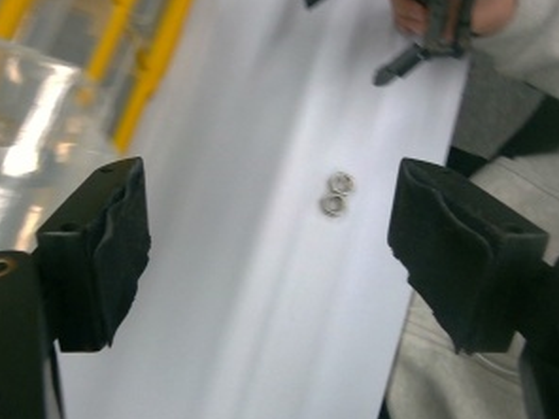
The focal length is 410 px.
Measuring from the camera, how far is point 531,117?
22.70 inches

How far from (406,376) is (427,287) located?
350mm

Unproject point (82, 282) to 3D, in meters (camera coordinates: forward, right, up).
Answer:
(0.073, -0.037, -0.014)

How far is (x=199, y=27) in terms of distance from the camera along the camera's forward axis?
42.0 centimetres

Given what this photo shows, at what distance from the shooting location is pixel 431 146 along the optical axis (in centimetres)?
42.5

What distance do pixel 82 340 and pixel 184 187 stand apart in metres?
0.324

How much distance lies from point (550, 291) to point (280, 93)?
373mm

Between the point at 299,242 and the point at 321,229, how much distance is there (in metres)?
0.026

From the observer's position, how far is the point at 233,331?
1.237 ft

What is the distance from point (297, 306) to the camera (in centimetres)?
38.8

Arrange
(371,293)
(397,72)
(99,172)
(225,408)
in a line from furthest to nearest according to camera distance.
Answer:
(371,293) > (225,408) > (397,72) > (99,172)

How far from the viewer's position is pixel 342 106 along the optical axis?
0.424m

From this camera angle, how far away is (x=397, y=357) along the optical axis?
402mm

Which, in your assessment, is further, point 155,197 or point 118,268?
point 155,197

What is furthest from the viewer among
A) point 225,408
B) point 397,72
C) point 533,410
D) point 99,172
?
point 225,408

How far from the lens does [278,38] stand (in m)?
0.428

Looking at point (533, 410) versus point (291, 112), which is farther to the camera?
point (291, 112)

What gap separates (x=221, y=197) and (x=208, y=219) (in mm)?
26

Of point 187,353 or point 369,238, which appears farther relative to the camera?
point 369,238

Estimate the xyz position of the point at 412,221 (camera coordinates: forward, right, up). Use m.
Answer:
(0.101, 0.031, -0.003)

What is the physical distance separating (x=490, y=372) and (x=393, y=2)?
34.4cm

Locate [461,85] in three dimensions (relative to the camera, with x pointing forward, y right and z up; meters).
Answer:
(0.438, 0.187, 0.128)

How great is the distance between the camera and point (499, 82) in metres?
1.228
